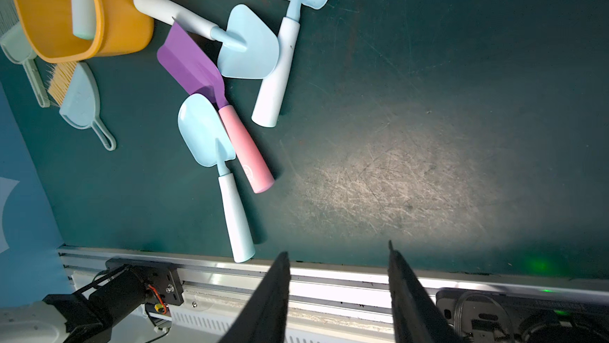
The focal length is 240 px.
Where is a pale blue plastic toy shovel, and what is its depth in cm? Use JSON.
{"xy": [202, 128], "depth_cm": 30.0}
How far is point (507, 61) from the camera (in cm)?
18.4
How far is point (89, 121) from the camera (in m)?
0.39
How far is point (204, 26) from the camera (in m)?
0.26
